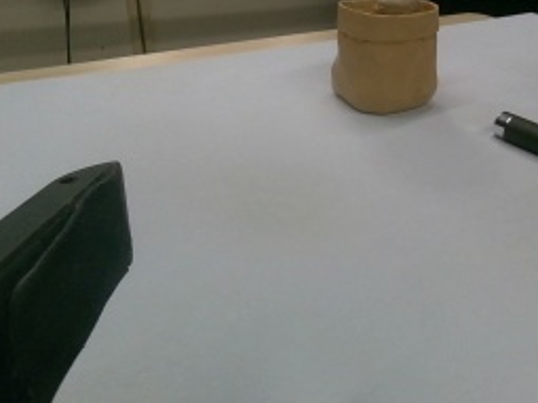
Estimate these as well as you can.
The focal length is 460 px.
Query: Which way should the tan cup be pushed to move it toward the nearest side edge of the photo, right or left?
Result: right
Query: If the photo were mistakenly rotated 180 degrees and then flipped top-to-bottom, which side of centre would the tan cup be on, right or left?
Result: left
